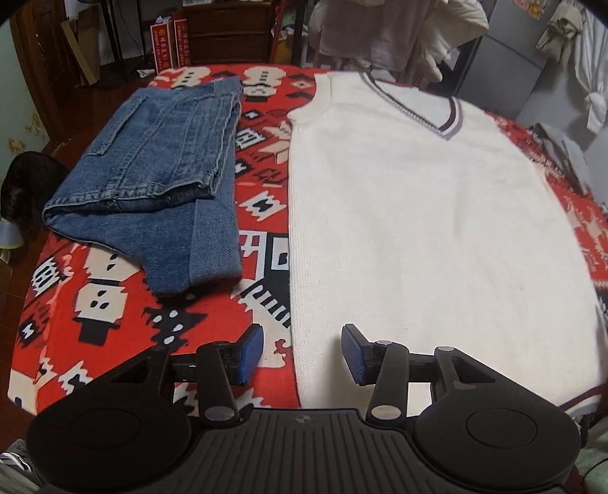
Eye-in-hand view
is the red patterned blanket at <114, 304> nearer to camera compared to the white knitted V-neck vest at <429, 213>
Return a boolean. true
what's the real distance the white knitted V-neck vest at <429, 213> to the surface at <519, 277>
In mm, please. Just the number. 120
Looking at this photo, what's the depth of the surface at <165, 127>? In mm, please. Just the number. 247
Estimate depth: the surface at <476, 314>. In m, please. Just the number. 0.203
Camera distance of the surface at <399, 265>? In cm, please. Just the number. 21.8
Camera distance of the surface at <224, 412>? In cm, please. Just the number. 6.2
